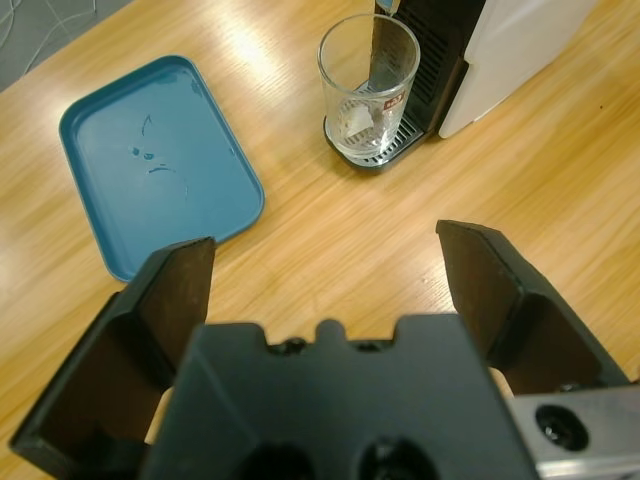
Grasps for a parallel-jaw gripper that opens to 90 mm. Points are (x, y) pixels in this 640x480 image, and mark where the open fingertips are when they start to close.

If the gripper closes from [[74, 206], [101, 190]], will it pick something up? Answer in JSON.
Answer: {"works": true}

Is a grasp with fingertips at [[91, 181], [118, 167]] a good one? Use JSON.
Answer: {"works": false, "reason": "misses"}

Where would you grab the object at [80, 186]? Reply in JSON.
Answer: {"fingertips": [[215, 133], [238, 121]]}

